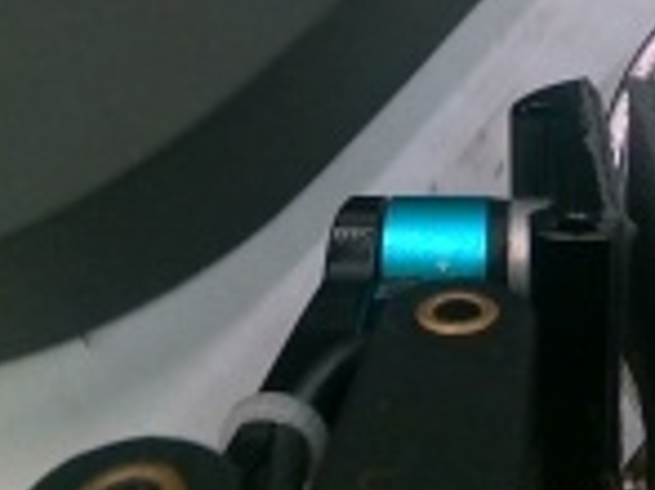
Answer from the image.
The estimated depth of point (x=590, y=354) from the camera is 0.08 meters.
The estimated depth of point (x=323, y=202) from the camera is 0.14 meters.
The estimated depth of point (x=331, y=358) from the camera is 0.08 meters.
